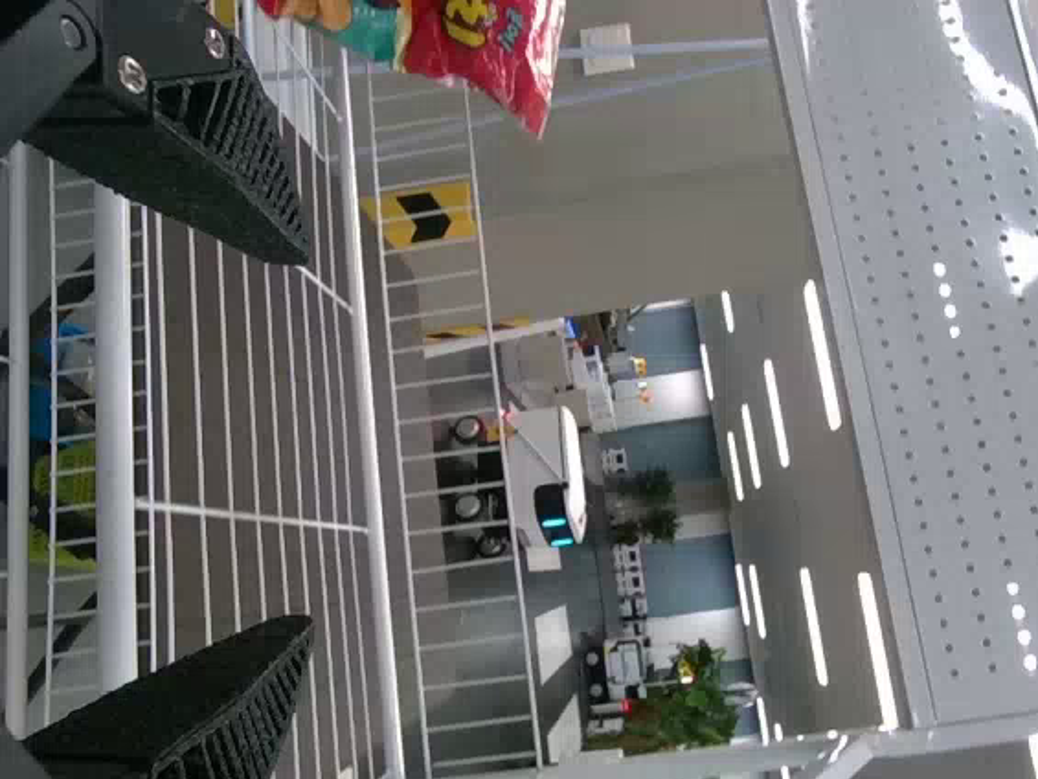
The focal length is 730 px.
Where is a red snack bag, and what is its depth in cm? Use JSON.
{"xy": [500, 45], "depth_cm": 50.3}
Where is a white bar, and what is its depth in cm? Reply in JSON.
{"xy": [112, 212], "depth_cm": 28.6}
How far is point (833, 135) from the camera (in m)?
0.534
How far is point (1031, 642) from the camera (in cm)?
46.7
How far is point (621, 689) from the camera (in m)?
8.646
